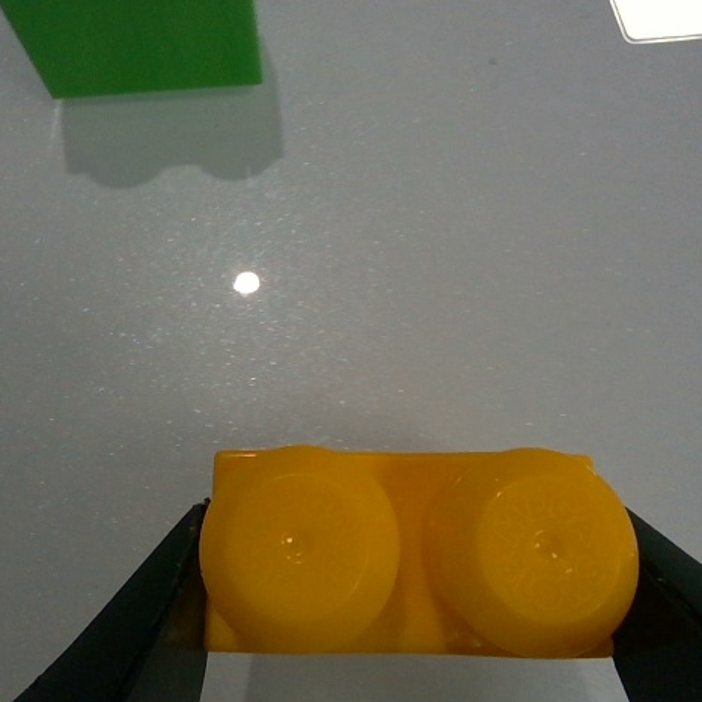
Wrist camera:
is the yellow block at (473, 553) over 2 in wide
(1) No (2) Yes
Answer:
1
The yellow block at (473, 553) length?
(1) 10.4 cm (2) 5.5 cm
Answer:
2
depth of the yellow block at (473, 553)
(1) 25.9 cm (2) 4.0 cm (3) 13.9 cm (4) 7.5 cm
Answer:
4
